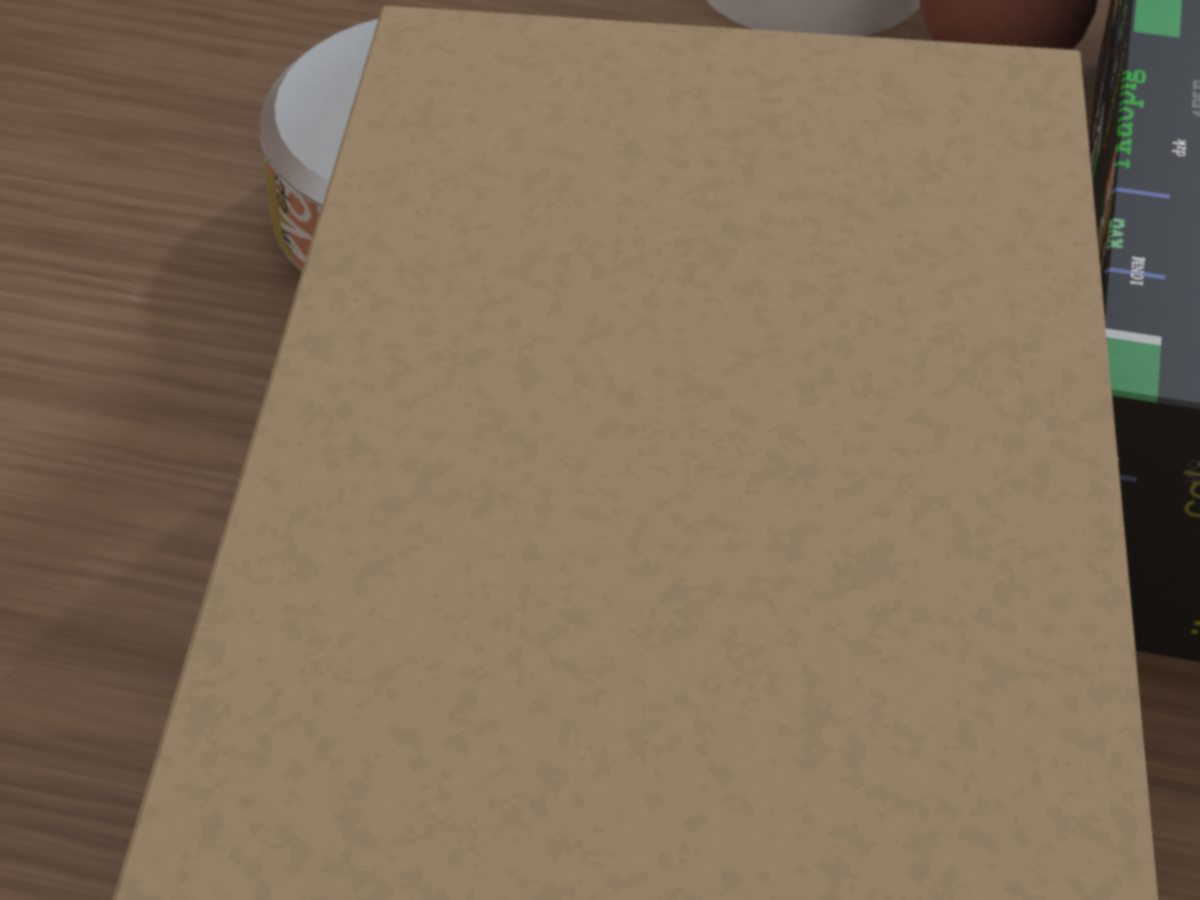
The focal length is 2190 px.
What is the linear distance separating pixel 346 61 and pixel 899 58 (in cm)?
16.1

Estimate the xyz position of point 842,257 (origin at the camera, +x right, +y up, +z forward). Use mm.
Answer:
(44, 35, 395)

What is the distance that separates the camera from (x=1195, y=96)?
0.47 metres

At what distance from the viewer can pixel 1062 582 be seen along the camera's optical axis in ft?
1.12

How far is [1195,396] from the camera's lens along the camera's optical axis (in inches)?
16.01

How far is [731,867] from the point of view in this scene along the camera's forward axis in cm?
30.3

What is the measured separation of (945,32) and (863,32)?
38 mm

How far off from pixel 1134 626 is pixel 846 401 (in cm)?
11.5

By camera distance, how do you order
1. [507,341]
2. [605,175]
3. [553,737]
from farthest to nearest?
1. [605,175]
2. [507,341]
3. [553,737]

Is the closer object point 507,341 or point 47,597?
point 507,341

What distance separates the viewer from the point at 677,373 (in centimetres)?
37.3

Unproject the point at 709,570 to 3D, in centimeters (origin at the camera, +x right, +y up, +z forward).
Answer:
(1.7, -1.9, 34.2)

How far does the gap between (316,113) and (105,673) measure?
0.499 ft

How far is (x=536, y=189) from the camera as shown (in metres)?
0.41

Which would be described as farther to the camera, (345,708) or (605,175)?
(605,175)

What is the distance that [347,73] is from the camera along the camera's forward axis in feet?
1.76

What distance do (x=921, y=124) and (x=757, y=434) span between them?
0.09m

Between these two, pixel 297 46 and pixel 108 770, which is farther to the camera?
pixel 297 46

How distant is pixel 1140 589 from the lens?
1.450 ft

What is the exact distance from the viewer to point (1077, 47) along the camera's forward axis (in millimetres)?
609

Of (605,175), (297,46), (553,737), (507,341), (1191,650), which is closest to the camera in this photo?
(553,737)

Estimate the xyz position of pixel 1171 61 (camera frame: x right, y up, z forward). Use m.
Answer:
(0.126, 0.086, 0.482)

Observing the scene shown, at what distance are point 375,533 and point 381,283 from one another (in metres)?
0.06
